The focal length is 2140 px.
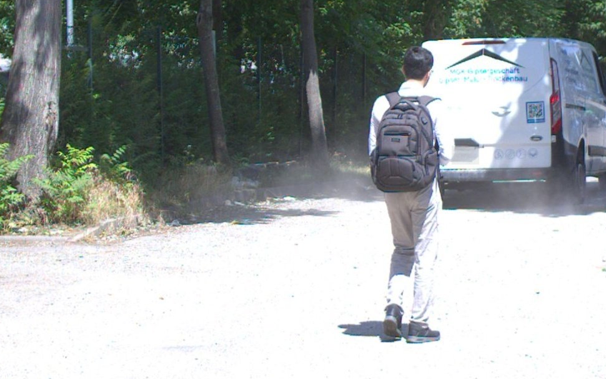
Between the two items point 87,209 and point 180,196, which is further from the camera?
point 180,196

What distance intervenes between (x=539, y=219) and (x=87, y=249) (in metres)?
5.50

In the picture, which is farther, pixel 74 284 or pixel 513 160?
pixel 513 160

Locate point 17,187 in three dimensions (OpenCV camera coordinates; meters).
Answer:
(-2.78, -0.02, 20.84)

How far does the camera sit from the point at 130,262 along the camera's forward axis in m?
18.8

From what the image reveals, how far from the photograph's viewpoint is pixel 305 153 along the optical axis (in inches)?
1352

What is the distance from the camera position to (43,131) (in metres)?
21.2

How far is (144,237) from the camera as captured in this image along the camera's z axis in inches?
835

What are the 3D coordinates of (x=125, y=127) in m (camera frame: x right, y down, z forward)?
(-2.05, -0.71, 24.68)

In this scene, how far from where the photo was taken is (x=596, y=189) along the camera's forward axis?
2483cm

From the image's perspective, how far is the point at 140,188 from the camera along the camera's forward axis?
22410 mm

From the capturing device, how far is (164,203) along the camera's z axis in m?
23.0

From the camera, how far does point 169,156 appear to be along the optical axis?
1048 inches

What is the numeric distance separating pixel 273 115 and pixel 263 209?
20.6 feet

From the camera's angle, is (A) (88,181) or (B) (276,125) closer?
(A) (88,181)

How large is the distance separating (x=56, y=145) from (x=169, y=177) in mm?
3891

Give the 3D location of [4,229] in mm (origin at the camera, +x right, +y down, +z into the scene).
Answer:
(-2903, 392, 20801)

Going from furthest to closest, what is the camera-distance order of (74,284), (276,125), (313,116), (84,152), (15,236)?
(313,116), (276,125), (84,152), (15,236), (74,284)

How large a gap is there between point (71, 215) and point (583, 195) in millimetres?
6589

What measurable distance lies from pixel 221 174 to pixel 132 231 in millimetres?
4331

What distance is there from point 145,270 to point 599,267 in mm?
3825

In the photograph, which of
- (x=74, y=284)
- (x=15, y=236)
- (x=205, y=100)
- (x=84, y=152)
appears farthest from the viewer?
(x=205, y=100)

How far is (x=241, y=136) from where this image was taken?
1086 inches
